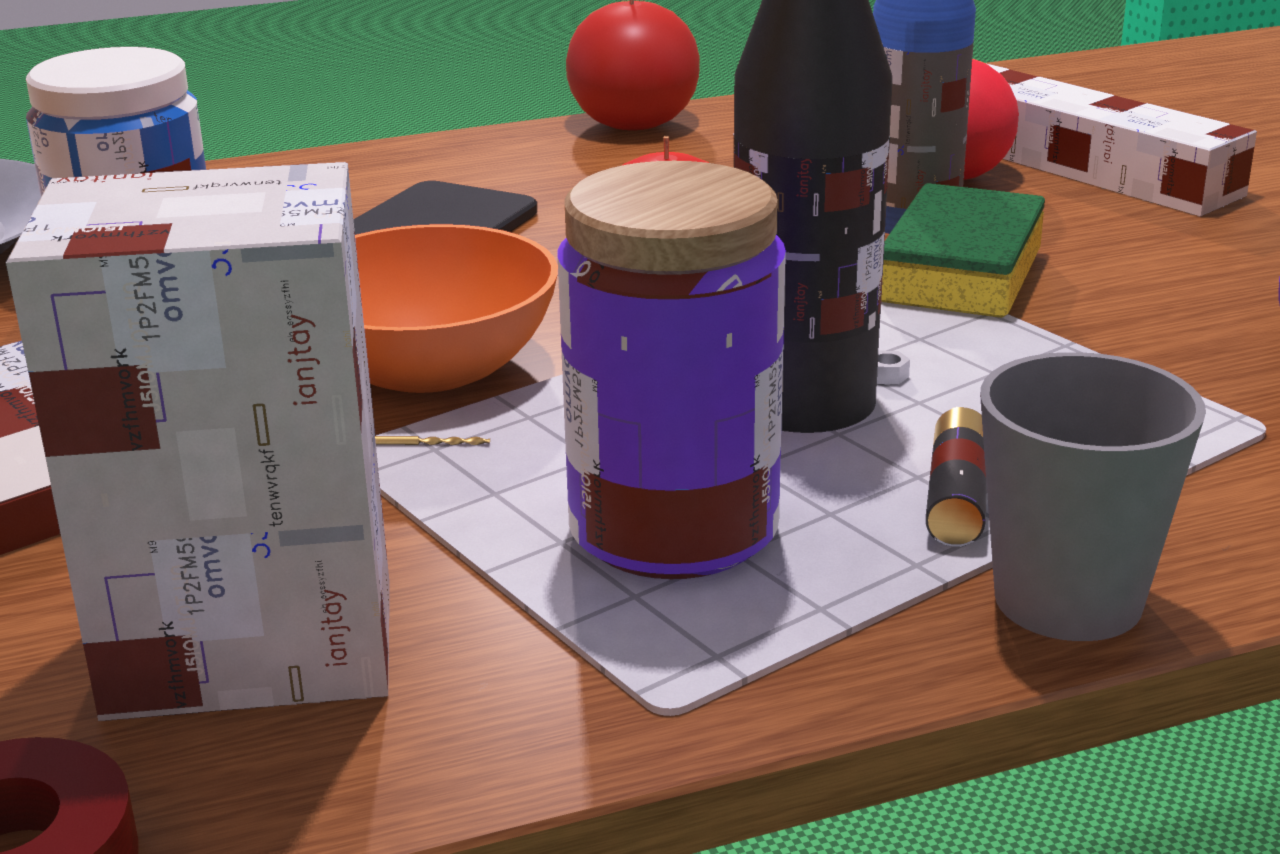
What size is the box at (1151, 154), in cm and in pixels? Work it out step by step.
True size ≈ 12.9 cm
Edge pixels: (1018, 121), (1249, 179)
Size in pixels = √((1249 − 1018)² + (179 − 121)²) = 238 px
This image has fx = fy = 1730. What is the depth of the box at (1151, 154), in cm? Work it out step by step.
Depth = focal length × true size / size in pixels = 1730 × 12.9 / 238 = 93.8 cm
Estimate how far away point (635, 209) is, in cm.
55.7
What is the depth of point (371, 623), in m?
0.534
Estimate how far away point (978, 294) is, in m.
0.789
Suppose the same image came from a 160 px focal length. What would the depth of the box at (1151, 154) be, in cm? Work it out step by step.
Depth = focal length × true size / size in pixels = 160 × 12.9 / 238 = 8.7 cm
